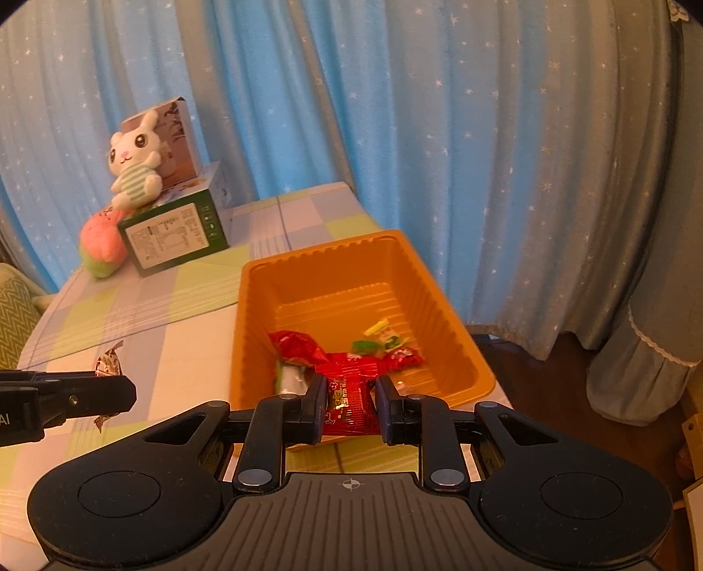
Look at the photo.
Input: Which is the more distant of the spot at pixel (x=354, y=322) and the spot at pixel (x=105, y=271)? Answer in a sentence.
Output: My answer is the spot at pixel (x=105, y=271).
Input: What's the distance from my viewpoint to the spot at pixel (x=537, y=381)? Answer in a sentence.
Output: I'd say 1137mm.
Input: Distance between the spot at pixel (x=105, y=271) and the spot at pixel (x=387, y=253) please
Tell me briefly.
Output: Close to 627mm.
Input: Please give distance of the spot at pixel (x=537, y=381) from the spot at pixel (x=557, y=364). Tell me briefly.
Output: About 143mm, straight-line.
